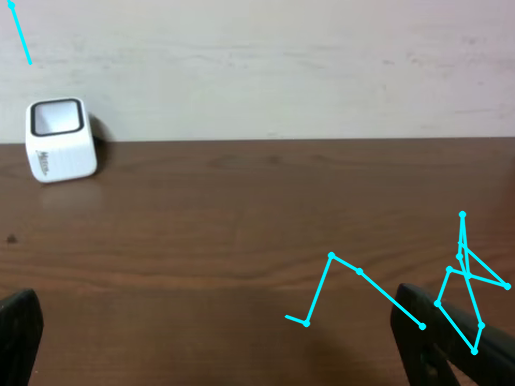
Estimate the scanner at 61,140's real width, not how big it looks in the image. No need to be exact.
9 cm
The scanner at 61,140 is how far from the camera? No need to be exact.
48 cm
